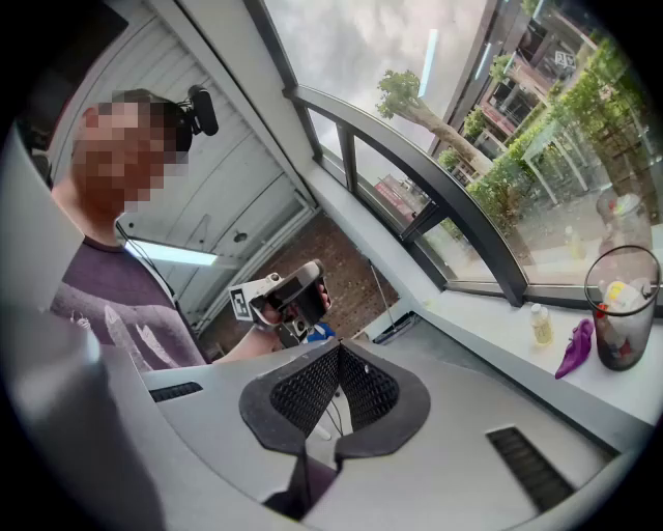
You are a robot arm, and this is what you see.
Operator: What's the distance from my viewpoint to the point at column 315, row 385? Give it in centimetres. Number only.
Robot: 8.2
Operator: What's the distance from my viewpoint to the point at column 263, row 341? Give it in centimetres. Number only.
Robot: 27.2
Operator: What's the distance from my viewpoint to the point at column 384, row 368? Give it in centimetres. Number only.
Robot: 6.8
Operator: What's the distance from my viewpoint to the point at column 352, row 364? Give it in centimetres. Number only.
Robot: 8.8
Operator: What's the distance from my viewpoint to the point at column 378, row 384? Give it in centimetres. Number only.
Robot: 6.9
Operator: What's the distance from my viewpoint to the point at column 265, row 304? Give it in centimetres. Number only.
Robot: 24.8
